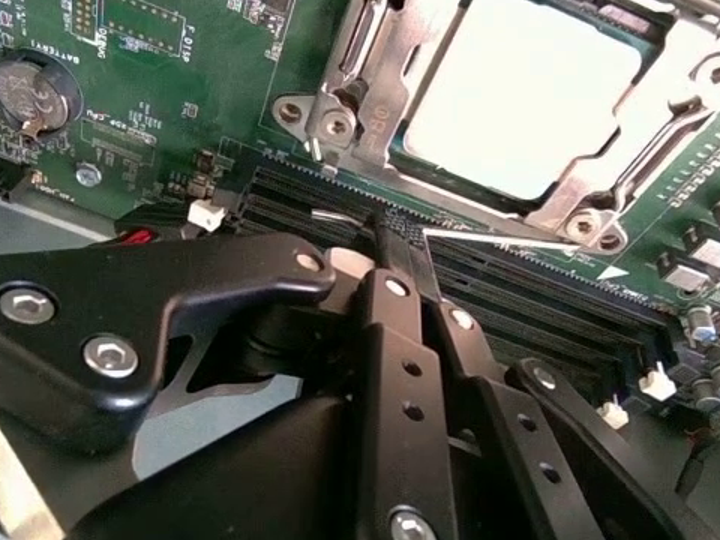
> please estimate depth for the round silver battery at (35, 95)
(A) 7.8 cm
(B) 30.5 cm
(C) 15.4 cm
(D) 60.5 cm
C
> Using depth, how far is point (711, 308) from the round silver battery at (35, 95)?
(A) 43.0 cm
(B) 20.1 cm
B
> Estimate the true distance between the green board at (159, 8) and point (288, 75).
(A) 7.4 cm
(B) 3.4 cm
B
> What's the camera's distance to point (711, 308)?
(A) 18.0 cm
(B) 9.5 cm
A
